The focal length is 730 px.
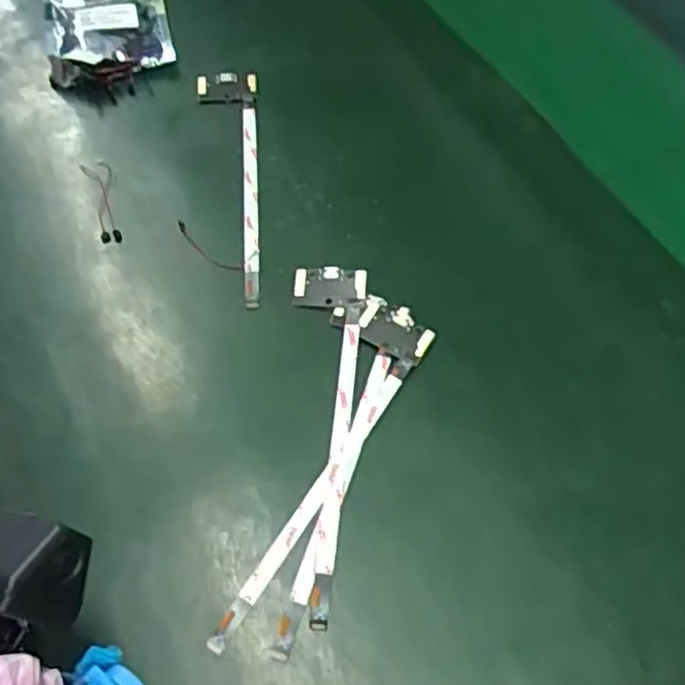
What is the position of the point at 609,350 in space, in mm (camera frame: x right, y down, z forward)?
(130, 4, 365)

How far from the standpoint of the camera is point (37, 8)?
1.625 feet

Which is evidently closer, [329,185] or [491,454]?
[491,454]

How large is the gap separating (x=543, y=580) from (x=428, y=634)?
56 mm

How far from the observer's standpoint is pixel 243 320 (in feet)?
1.210

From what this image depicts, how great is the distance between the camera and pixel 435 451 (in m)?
0.335

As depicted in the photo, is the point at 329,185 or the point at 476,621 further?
the point at 329,185

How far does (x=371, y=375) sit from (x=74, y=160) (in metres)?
0.219

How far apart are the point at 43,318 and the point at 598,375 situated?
273 millimetres

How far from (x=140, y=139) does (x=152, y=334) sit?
0.474 ft

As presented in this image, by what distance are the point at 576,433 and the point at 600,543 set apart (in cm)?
5.1

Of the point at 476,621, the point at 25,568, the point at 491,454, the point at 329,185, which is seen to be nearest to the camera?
the point at 25,568

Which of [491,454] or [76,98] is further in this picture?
[76,98]

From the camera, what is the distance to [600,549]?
31.7cm

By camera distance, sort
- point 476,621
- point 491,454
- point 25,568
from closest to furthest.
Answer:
1. point 25,568
2. point 476,621
3. point 491,454

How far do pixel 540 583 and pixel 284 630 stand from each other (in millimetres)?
109

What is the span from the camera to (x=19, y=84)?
448 millimetres

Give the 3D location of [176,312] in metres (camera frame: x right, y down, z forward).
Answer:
(-0.085, -0.015, 0.370)

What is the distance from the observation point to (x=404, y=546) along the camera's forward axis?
0.311m

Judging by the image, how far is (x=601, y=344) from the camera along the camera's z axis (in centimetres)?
36.7

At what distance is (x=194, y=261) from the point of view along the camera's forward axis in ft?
1.272

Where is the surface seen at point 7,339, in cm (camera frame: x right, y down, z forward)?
(-16.4, -0.2, 34.9)

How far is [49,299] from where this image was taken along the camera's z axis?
1.185ft
